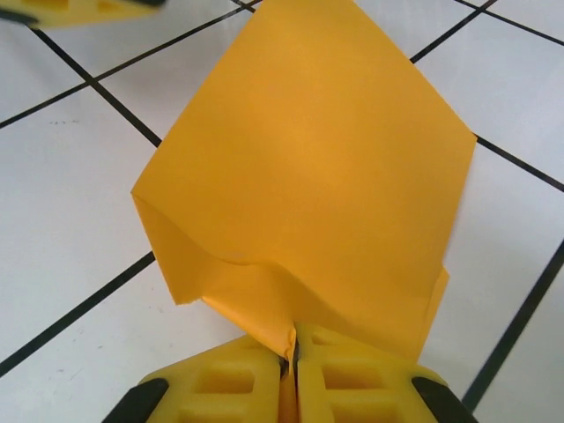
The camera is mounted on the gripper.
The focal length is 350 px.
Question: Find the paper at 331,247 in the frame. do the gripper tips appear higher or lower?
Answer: Lower.

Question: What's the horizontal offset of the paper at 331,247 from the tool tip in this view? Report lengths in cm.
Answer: 1.5 centimeters to the right.

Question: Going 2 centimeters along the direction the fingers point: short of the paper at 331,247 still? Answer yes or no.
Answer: Yes.

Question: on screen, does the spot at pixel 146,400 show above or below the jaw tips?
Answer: Below.

